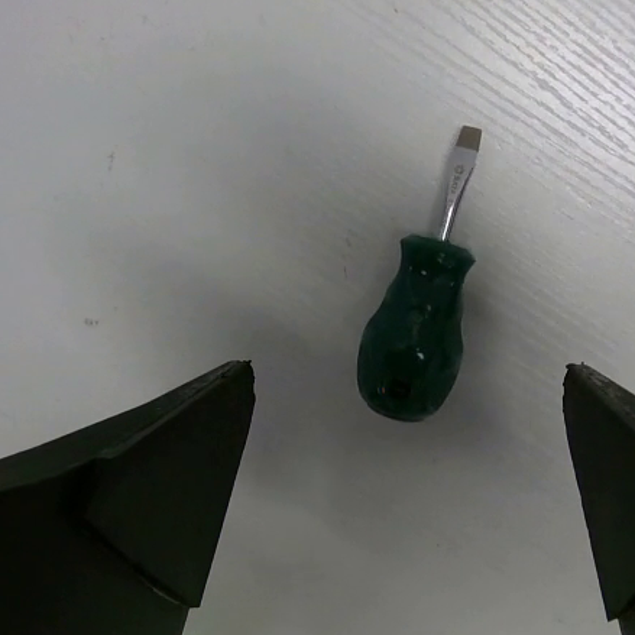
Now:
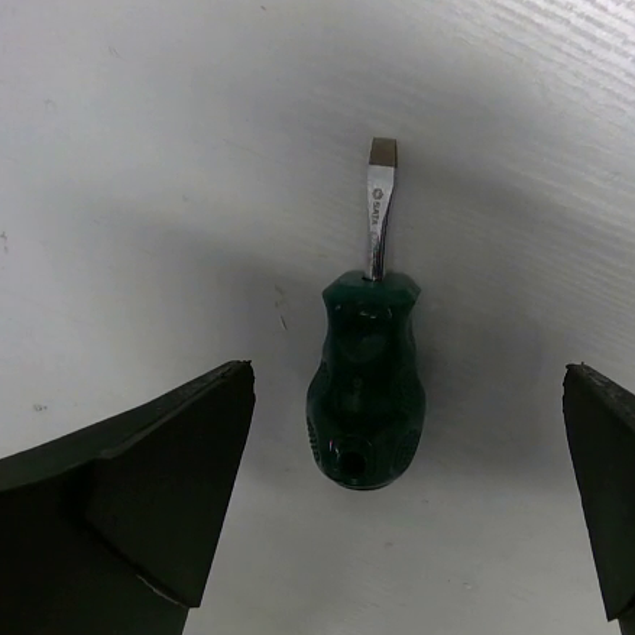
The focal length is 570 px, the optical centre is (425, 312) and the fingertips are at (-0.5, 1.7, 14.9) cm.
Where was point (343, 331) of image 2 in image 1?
[413, 273]
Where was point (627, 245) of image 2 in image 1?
out of view
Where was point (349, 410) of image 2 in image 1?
[405, 342]
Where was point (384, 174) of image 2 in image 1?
[466, 155]
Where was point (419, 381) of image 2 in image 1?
[462, 337]
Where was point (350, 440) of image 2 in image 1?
[400, 368]
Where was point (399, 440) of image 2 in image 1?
[440, 378]
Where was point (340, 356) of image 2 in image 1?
[405, 295]
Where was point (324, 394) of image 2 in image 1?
[384, 327]
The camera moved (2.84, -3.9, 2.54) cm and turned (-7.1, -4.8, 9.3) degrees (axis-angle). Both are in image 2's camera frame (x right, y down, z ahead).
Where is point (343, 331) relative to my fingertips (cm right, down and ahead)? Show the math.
In image 1: (413, 273)
Lens distortion: small
Corrected for the turn = (413, 273) rotated by (7.1, 4.8, -9.3) degrees = (449, 200)
Parallax in y = 200 - 331 = -131 px
Pixels from centre = 200 - 312 = -112 px
Depth = (focal length * move down - pixels from centre * move ahead) / parallax = (570 * (-3.9) - (-112) * 2.54) / (-131) = (-2223 - (-284.48)) / (-131) = -1938.52 / (-131) = 14.8 cm
Right of the camera = (x - centre x) * depth / focal length = (343 - 425) * 14.8 / 570 = -2.1 cm
Down from the camera = (y - centre y) * depth / focal length = (331 - 312) * 14.8 / 570 = 0.5 cm
Offset = (right, down, depth) - fingertips = (-2.1, 0.5, 14.8) - (-0.5, 1.7, 14.9) = (-1.6, -1.2, -0.1) cm
Is that point where the fingertips would close? maybe
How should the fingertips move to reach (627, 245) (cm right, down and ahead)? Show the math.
In image 1: out of view, so can't triangulate
Estimated depth ≈ 15.4 cm
Right of the camera = (x - centre x) * depth / focal length = (627 - 425) * 15.4 / 570 = 5.5 cm
Down from the camera = (y - centre y) * depth / focal length = (245 - 312) * 15.4 / 570 = -1.8 cm
Offset = (right, down, depth) - fingertips = (5.5, -1.8, 15.4) - (-0.5, 1.7, 14.9) = (6.0, -3.5, 0.5) cm
Is that point where the fingertips would close? no
